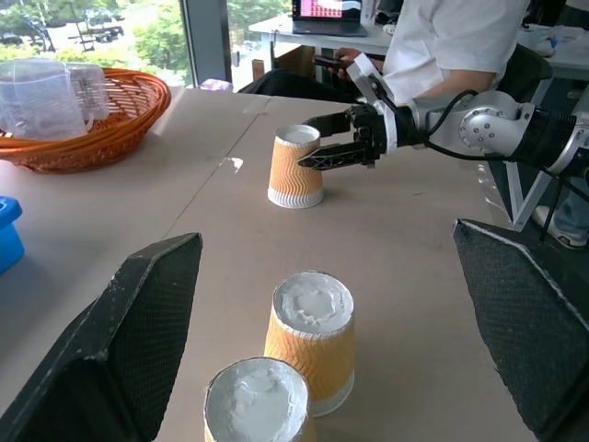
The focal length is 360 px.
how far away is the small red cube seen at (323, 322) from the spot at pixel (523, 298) not found
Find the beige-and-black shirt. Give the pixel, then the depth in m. not visible
